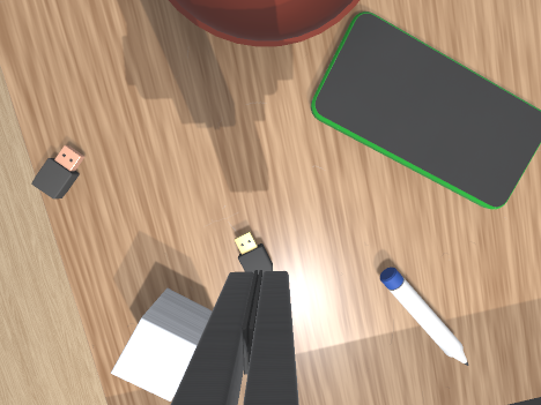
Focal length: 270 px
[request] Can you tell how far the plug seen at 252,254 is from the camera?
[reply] 18.1cm
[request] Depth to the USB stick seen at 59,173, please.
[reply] 17.5cm
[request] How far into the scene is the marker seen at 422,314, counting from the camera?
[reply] 18.2cm
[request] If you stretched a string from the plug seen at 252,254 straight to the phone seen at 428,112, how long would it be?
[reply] 15.0cm
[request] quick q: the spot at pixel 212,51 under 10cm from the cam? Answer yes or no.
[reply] No
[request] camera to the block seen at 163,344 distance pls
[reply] 15.7cm
